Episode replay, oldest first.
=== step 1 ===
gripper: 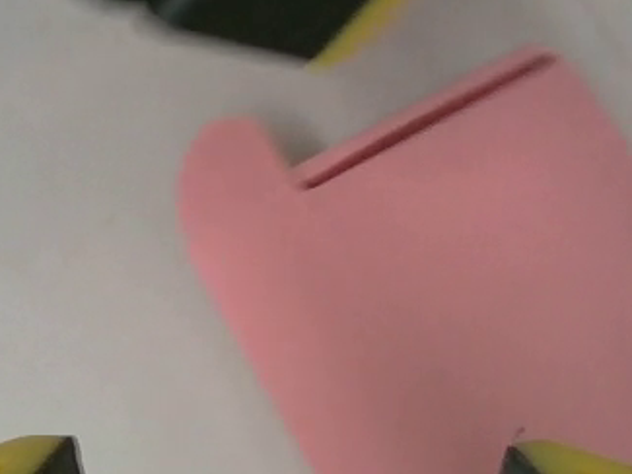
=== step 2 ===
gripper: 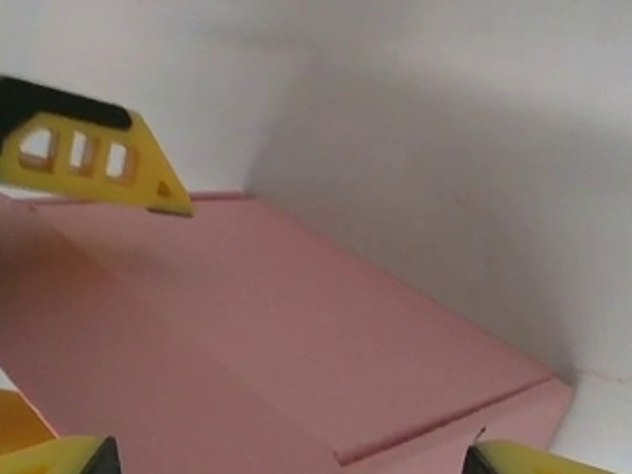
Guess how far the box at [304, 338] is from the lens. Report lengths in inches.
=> 8.3 inches
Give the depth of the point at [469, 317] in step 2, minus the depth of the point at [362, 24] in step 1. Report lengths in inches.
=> 3.9 inches
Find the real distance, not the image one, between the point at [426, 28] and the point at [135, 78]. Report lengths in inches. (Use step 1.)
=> 4.5 inches
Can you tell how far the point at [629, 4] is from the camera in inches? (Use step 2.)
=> 8.5 inches
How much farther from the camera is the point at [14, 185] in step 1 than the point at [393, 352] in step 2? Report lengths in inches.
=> 1.6 inches
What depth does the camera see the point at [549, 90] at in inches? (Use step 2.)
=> 9.2 inches
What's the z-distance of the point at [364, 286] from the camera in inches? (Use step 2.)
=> 10.1 inches
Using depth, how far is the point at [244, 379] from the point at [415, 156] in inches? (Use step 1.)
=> 3.6 inches
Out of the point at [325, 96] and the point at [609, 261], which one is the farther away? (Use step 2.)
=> the point at [325, 96]
